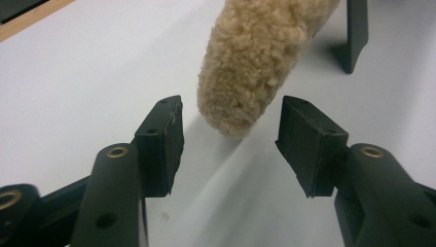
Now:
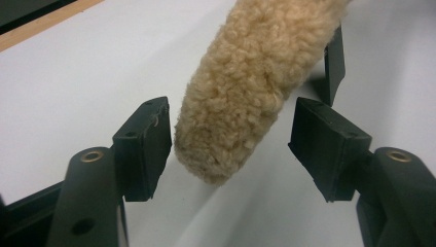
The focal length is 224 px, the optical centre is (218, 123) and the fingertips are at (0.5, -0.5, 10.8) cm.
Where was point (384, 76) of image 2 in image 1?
[411, 42]
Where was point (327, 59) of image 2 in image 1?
[350, 23]
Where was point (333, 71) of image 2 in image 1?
[355, 36]
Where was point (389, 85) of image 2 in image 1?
[416, 51]
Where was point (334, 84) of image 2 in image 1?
[356, 51]
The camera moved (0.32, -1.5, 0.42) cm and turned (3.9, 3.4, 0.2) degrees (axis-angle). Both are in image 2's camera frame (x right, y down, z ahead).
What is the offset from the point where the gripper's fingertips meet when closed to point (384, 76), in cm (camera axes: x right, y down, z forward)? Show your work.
Match in image 1: (411, 42)
Lens distortion: small
Corrected for the turn = (411, 42) rotated by (-3.9, -3.4, -0.2) degrees = (385, 62)
Disparity in y = 62 − 76 = -14 px
Pixels from centre = 62 − 123 = -61 px
Depth = (focal length × move down − pixels from centre × move ahead) / disparity = (224 × (-1.5) − (-61) × 0.42) / (-14) = (-336 − (-25.62)) / (-14) = -310.38 / (-14) = 22.2 cm
Right of the camera ≈ 16.7 cm
Down from the camera ≈ -4.7 cm
From the fingertips = (right, down, depth) − fingertips = (16.7, -4.7, 22.2) − (0.5, -0.5, 10.8) = (16.2, -4.2, 11.4) cm
Would the fingertips close on that exact spot? no
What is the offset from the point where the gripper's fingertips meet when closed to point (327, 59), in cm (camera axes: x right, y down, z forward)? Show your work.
Match in image 1: (350, 23)
Lens distortion: small
Corrected for the turn = (350, 23) rotated by (-3.9, -3.4, -0.2) degrees = (329, 43)
Disparity in y = 43 − 59 = -16 px
Pixels from centre = 43 − 123 = -80 px
Depth = (focal length × move down − pixels from centre × move ahead) / disparity = (224 × (-1.5) − (-80) × 0.42) / (-16) = (-336 − (-33.6)) / (-16) = -302.4 / (-16) = 18.9 cm
Right of the camera = (x − centre x) × depth / focal length = (327 − 218) × 18.9 / 224 = 9.2 cm
Down from the camera = (y − centre y) × depth / focal length = (59 − 123) × 18.9 / 224 = -5.4 cm
From the fingertips = (right, down, depth) − fingertips = (9.2, -5.4, 18.9) − (0.5, -0.5, 10.8) = (8.7, -4.9, 8.1) cm
Would the fingertips close on that exact spot? no
